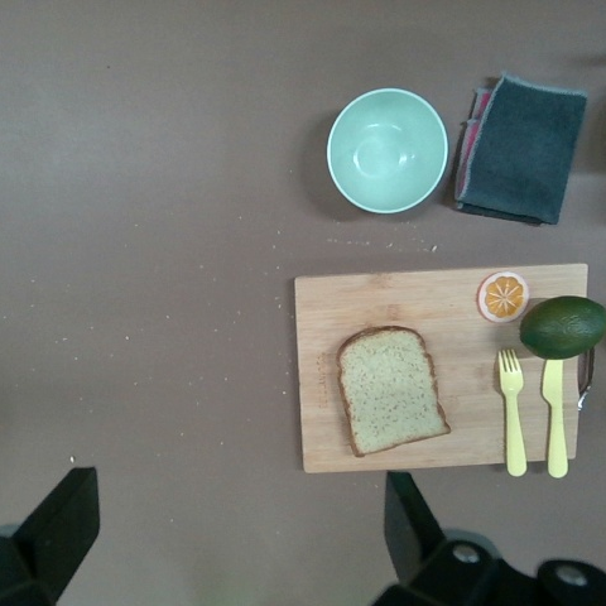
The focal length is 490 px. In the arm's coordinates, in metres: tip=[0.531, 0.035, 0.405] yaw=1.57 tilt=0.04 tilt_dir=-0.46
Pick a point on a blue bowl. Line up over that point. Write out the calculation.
Blue bowl: at (389, 148)
Where the gripper would land: (272, 302)
Error right in the picture ≈ 0.127 m
Error up in the picture ≈ 0.168 m
Picture right, in the arm's axes = (cos(yaw), sin(yaw)) = (cos(1.57), sin(1.57)) = (0.001, 1.000)
Picture up, in the arm's axes = (-sin(yaw), cos(yaw)) = (-1.000, 0.001)
Move = error right · picture right + error up · picture up = 0.127 · (0.001, 1.000) + 0.168 · (-1.000, 0.001) = (-0.168, 0.127) m
Goal = tip + move = (0.531, 0.035) + (-0.168, 0.127) = (0.363, 0.162) m
Length of the move = √((-0.168)² + 0.127²) = 0.211 m
Lined up before the move (within 0.02 m)? 0.211 ≥ 0.02, so no
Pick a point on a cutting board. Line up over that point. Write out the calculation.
Cutting board: at (433, 303)
Where the gripper would land: (272, 302)
Error right in the picture ≈ 0.182 m
Error up in the picture ≈ -0.001 m
Picture right, in the arm's axes = (cos(yaw), sin(yaw)) = (cos(1.57), sin(1.57)) = (0.001, 1.000)
Picture up, in the arm's axes = (-sin(yaw), cos(yaw)) = (-1.000, 0.001)
Move = error right · picture right + error up · picture up = 0.182 · (0.001, 1.000) + (-0.001) · (-1.000, 0.001) = (0.001, 0.182) m
Goal = tip + move = (0.531, 0.035) + (0.001, 0.182) = (0.532, 0.217) m
Length of the move = √(0.001² + 0.182²) = 0.182 m
Lined up before the move (within 0.02 m)? 0.182 ≥ 0.02, so no
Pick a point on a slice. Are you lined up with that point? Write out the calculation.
Slice: at (389, 388)
Where the gripper would land: (272, 302)
Error right in the picture ≈ 0.131 m
Error up in the picture ≈ -0.095 m
Picture right, in the arm's axes = (cos(yaw), sin(yaw)) = (cos(1.57), sin(1.57)) = (0.001, 1.000)
Picture up, in the arm's axes = (-sin(yaw), cos(yaw)) = (-1.000, 0.001)
Move = error right · picture right + error up · picture up = 0.131 · (0.001, 1.000) + (-0.095) · (-1.000, 0.001) = (0.095, 0.131) m
Goal = tip + move = (0.531, 0.035) + (0.095, 0.131) = (0.626, 0.166) m
Length of the move = √(0.095² + 0.131²) = 0.162 m
Lined up (within 0.02 m)? 0.162 ≥ 0.02, so no
